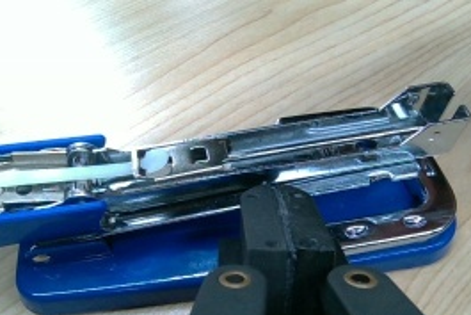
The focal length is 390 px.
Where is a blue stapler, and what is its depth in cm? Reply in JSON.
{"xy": [118, 218], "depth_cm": 9.9}
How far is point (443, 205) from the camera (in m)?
0.111
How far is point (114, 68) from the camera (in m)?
0.172
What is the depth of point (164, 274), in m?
0.103
